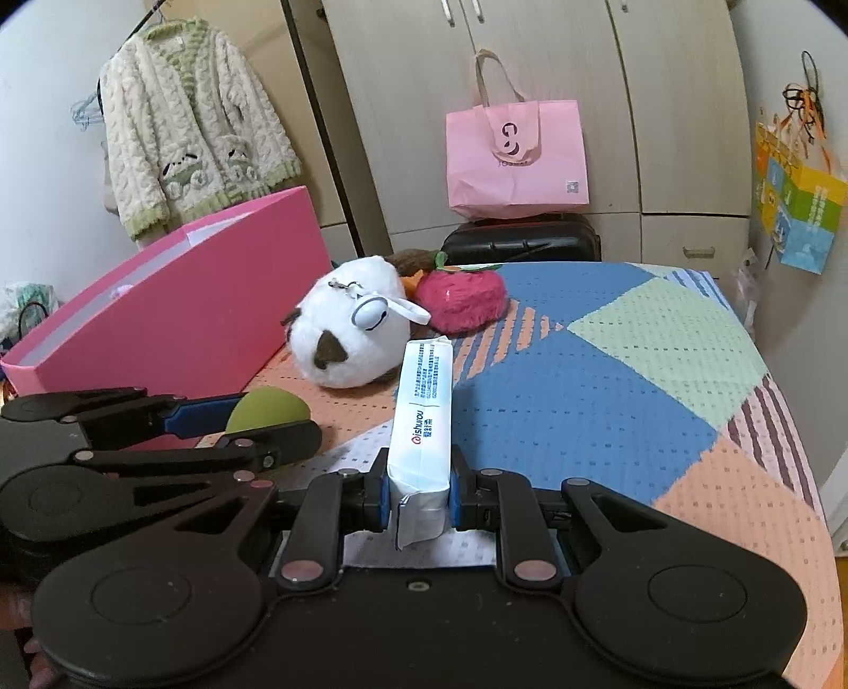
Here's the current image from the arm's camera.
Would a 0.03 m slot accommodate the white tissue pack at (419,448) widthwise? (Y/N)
Y
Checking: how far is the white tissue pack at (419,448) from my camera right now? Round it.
12 cm
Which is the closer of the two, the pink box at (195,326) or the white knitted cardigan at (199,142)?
the pink box
